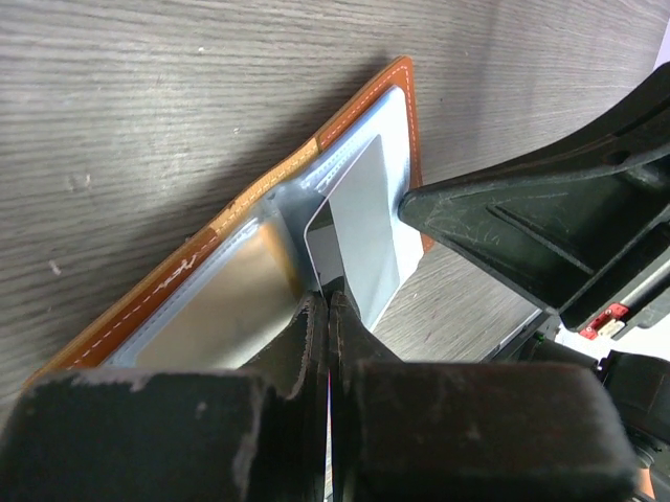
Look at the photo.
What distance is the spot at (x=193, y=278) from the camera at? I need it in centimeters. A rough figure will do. 12 cm
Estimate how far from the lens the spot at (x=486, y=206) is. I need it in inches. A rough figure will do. 7 in
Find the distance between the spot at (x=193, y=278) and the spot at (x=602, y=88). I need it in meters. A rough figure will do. 0.41 m
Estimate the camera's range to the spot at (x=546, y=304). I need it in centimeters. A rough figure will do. 17 cm
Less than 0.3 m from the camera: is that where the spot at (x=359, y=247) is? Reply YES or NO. YES
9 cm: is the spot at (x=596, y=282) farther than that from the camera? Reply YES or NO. YES
